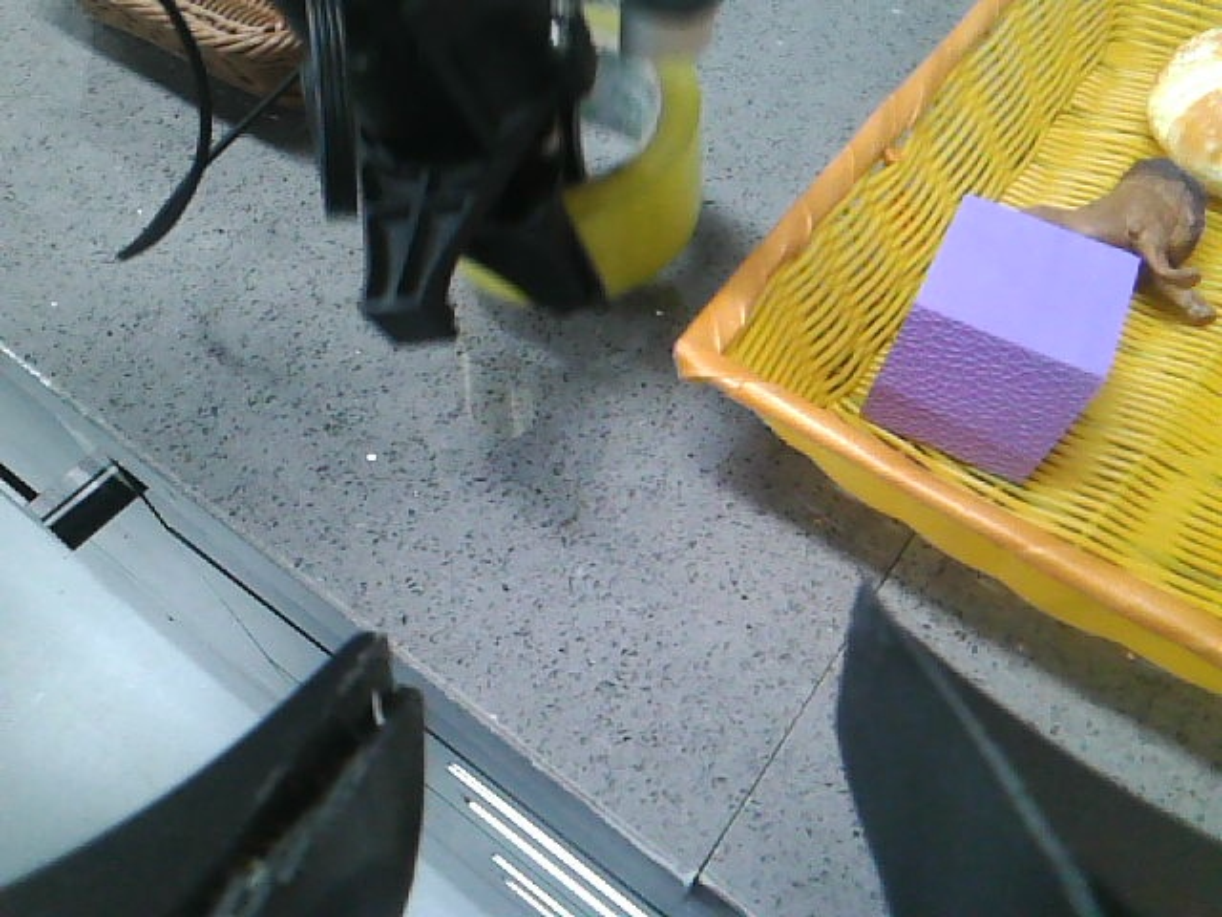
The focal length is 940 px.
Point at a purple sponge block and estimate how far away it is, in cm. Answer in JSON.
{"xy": [1007, 342], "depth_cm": 28.5}
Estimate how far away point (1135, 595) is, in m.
0.237
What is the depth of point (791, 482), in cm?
34.3
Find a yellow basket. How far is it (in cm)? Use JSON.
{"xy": [1024, 109], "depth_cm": 42.8}
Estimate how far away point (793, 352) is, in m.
0.322
